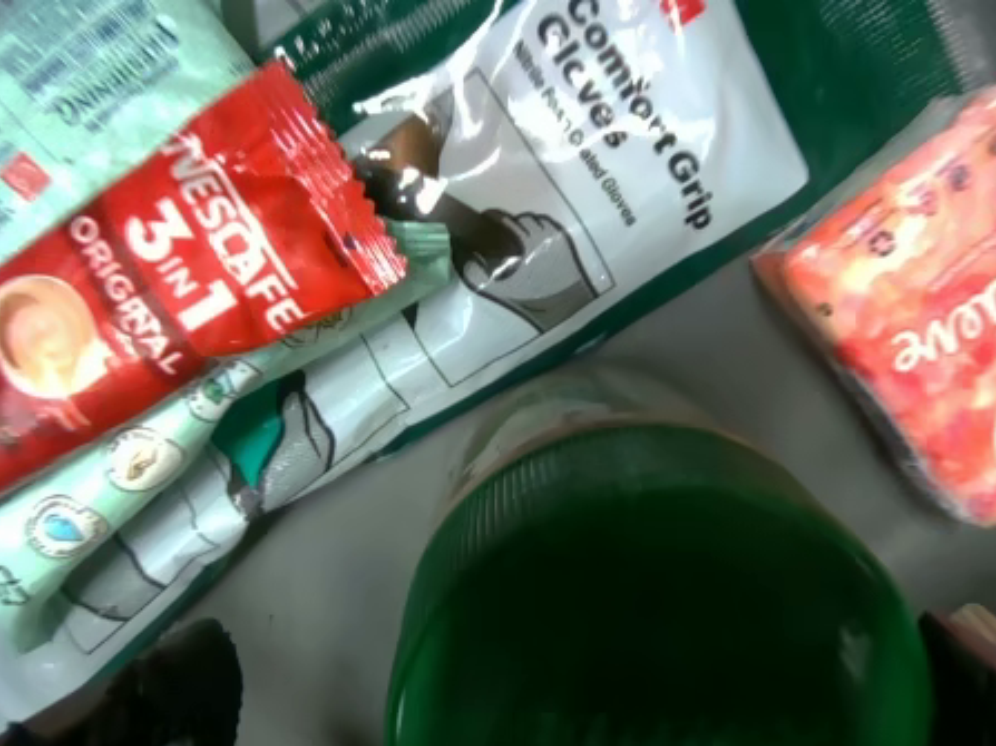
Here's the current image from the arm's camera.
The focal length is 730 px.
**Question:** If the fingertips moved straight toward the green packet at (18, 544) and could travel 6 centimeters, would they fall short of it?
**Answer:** yes

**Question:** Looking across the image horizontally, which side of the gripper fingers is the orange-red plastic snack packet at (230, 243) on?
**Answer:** left

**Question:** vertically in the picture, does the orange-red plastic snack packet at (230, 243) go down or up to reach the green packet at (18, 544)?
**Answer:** down

